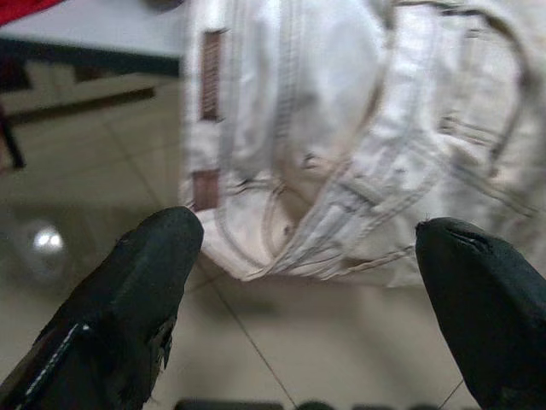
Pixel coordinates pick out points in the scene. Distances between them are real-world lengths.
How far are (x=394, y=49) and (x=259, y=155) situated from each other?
5.00 inches

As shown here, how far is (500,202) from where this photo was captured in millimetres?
280

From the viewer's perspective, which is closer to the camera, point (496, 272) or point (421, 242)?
point (496, 272)

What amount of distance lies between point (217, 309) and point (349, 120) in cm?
77.8

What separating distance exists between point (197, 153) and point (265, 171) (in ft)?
0.210

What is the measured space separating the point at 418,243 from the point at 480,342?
0.034 m

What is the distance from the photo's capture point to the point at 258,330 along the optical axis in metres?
0.897

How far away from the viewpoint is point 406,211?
0.873 feet

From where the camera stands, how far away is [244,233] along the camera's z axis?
32.4 cm

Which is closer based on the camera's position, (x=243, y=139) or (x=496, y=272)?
(x=496, y=272)

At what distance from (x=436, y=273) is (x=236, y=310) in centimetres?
89.0

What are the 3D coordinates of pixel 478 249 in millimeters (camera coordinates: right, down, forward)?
(43, 10, 75)

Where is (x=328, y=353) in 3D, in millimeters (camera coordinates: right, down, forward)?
(129, 384, 884)

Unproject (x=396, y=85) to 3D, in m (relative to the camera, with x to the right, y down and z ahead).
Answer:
(0.082, -0.082, 0.239)

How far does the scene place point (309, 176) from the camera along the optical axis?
0.926 ft

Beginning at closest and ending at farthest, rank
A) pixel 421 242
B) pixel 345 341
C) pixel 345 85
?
pixel 421 242 < pixel 345 85 < pixel 345 341

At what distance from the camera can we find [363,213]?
25.8cm

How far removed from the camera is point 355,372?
861 millimetres

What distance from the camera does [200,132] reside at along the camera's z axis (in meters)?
0.261

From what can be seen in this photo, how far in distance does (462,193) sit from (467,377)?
22.3cm

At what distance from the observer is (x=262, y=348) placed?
86.7 centimetres

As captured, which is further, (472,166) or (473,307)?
(472,166)

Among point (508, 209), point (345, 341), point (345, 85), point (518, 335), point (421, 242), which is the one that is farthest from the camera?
point (345, 341)
